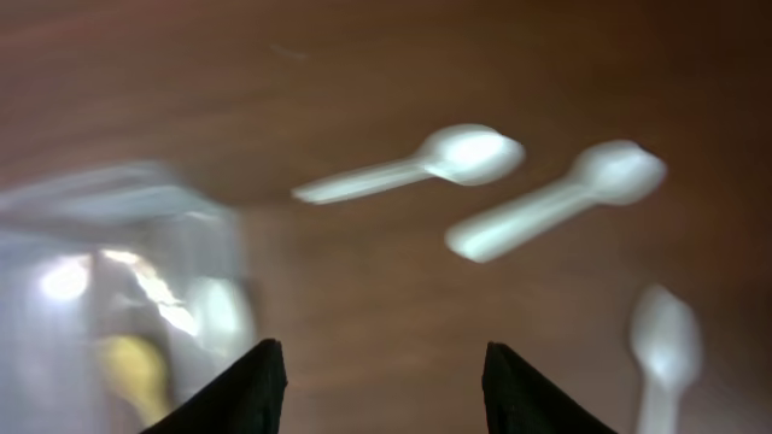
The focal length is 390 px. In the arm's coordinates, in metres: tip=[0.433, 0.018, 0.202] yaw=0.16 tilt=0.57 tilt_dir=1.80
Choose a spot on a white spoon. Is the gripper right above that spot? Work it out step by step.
White spoon: at (618, 172)
Spot straight below the gripper: (396, 297)
Gap right in the image ~ 0.175 m
Gap up in the image ~ 0.097 m
Image right, in the arm's axes = (cos(yaw), sin(yaw)) = (cos(0.16), sin(0.16)) = (0.987, 0.159)
Image up, in the arm's axes = (-sin(yaw), cos(yaw)) = (-0.159, 0.987)
Move = gap right * image right + gap up * image up = 0.175 * (0.987, 0.159) + 0.097 * (-0.159, 0.987) = (0.157, 0.124) m
New position = tip + move = (0.433, 0.018) + (0.157, 0.124) = (0.590, 0.142) m
Distance to move = sqrt(0.157**2 + 0.124**2) = 0.200 m
Lined up (within 0.02 m)? 0.200 >= 0.02, so no
